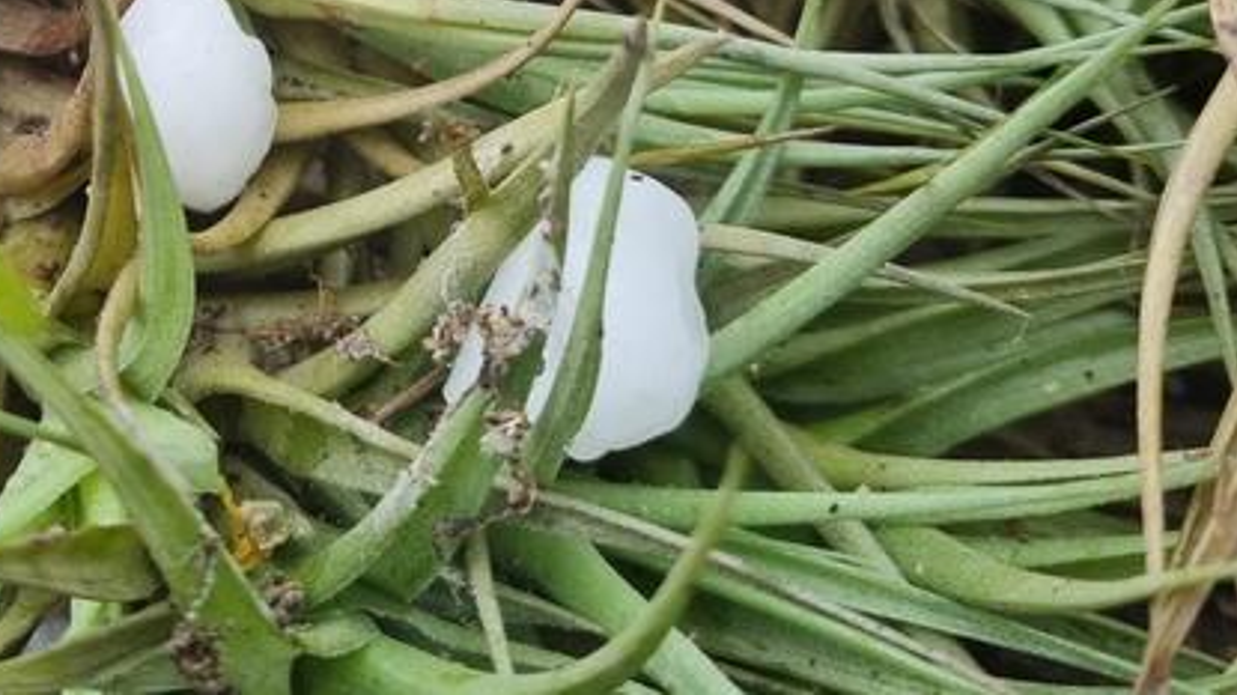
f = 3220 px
The melting ice ball at [630, 311] has a width of 2.2 cm.
